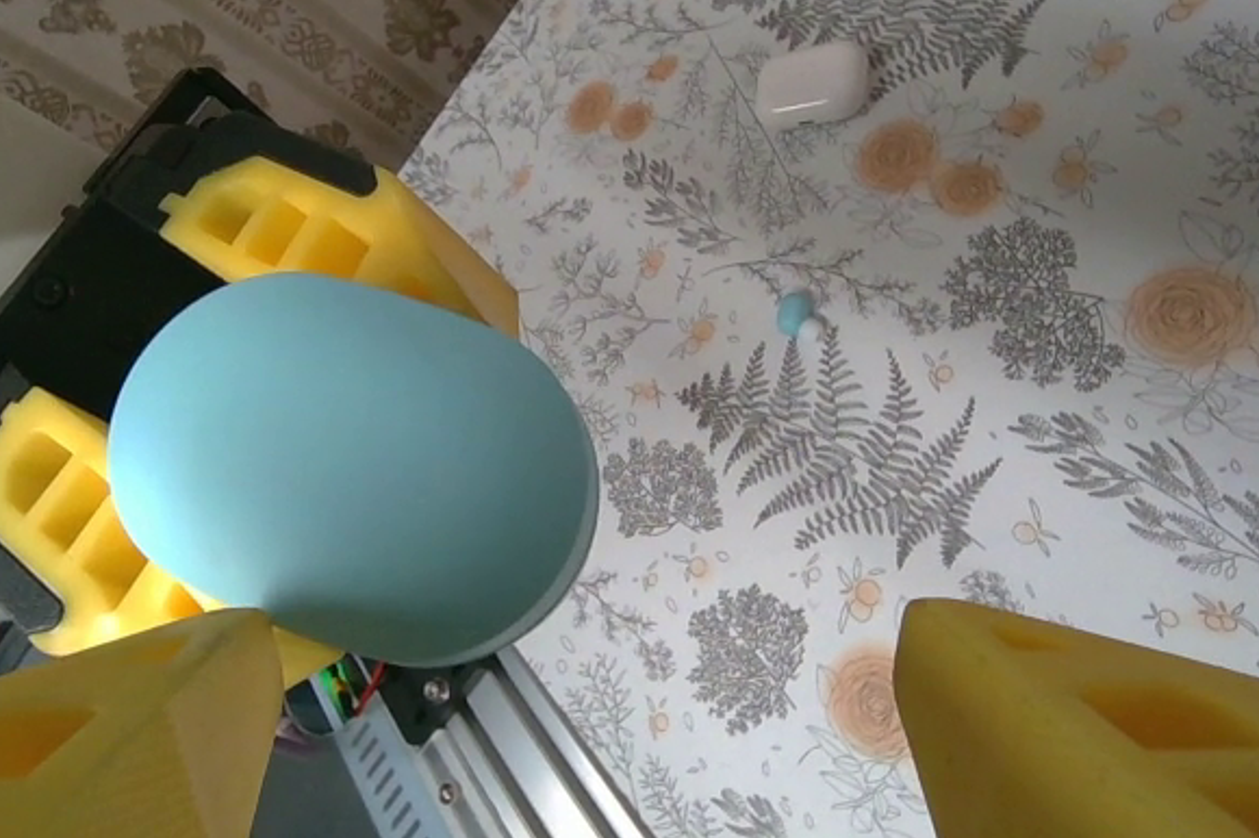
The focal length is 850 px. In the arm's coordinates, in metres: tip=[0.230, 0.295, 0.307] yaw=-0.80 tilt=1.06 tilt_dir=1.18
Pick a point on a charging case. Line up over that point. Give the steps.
Charging case: pixel (354, 463)
Going straight down, the gripper lands at: (587, 643)
Error right in the picture ≈ -0.014 m
Error up in the picture ≈ 0.017 m
Picture right, in the arm's axes = (cos(yaw), sin(yaw)) = (cos(-0.80), sin(-0.80)) = (0.697, -0.717)
Picture up, in the arm's axes = (-sin(yaw), cos(yaw)) = (0.717, 0.697)
Move = error right · picture right + error up · picture up = -0.014 · (0.697, -0.717) + 0.017 · (0.717, 0.697) = (0.002, 0.022) m
Goal = tip + move = (0.230, 0.295) + (0.002, 0.022) = (0.232, 0.317) m
Length of the move = √(0.002² + 0.022²) = 0.022 m
Lined up to begin with (within 0.02 m)? 0.022 ≥ 0.02, so no
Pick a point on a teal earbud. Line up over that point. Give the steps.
Teal earbud: pixel (795, 313)
Going straight down, the gripper lands at: (587, 643)
Error right in the picture ≈ -0.064 m (measured in the arm's xy plane; from this camera angle, the point appears right of the landing spot)
Error up in the picture ≈ 0.182 m
Picture right, in the arm's axes = (cos(yaw), sin(yaw)) = (cos(-0.80), sin(-0.80)) = (0.697, -0.717)
Picture up, in the arm's axes = (-sin(yaw), cos(yaw)) = (0.717, 0.697)
Move = error right · picture right + error up · picture up = -0.064 · (0.697, -0.717) + 0.182 · (0.717, 0.697) = (0.086, 0.173) m
Goal = tip + move = (0.230, 0.295) + (0.086, 0.173) = (0.316, 0.468) m
Length of the move = √(0.086² + 0.173²) = 0.193 m
Lined up to begin with (within 0.02 m)? 0.193 ≥ 0.02, so no
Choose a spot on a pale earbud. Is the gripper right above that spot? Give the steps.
Pale earbud: pixel (815, 83)
Going straight down, the gripper lands at: (587, 643)
Error right in the picture ≈ -0.031 m (measured in the arm's xy plane; from this camera angle, the point appears right of the landing spot)
Error up in the picture ≈ 0.302 m
Picture right, in the arm's axes = (cos(yaw), sin(yaw)) = (cos(-0.80), sin(-0.80)) = (0.697, -0.717)
Picture up, in the arm's axes = (-sin(yaw), cos(yaw)) = (0.717, 0.697)
Move = error right · picture right + error up · picture up = -0.031 · (0.697, -0.717) + 0.302 · (0.717, 0.697) = (0.195, 0.233) m
Goal = tip + move = (0.230, 0.295) + (0.195, 0.233) = (0.425, 0.528) m
Length of the move = √(0.195² + 0.233²) = 0.304 m
Lined up (within 0.02 m)? 0.304 ≥ 0.02, so no
